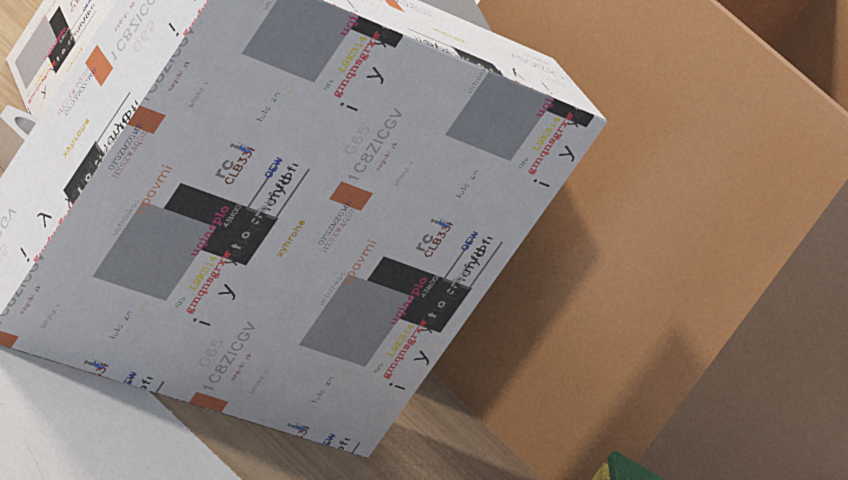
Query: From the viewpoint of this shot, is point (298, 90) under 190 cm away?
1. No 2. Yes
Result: 2.
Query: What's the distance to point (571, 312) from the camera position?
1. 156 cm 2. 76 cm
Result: 1.
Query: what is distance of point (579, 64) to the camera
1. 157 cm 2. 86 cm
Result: 1.
